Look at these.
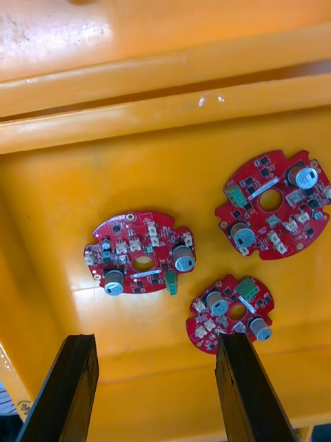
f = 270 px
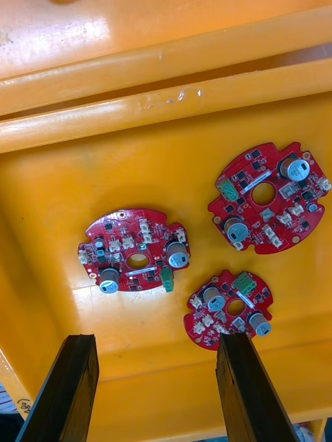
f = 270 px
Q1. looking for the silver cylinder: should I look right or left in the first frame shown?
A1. Left

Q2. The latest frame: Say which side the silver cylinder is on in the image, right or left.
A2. Right

